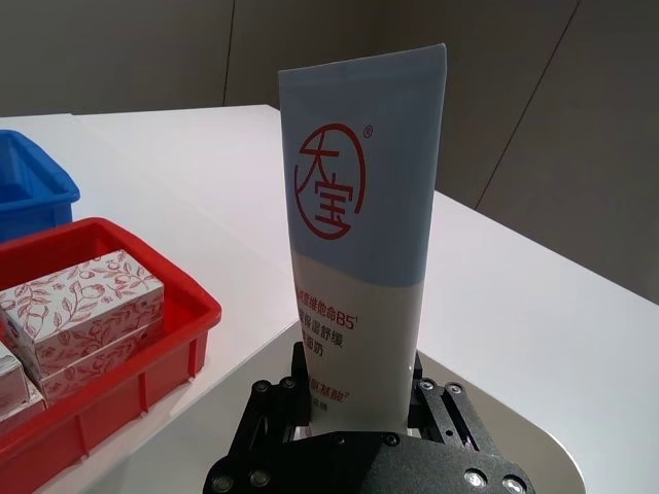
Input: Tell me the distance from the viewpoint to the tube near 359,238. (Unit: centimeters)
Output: 11.1 cm
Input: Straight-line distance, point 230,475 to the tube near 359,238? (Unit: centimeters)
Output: 7.2 cm
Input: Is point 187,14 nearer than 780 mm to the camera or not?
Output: no
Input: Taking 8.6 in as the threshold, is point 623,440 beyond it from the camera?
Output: yes
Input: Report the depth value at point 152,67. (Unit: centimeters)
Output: 138.3 cm
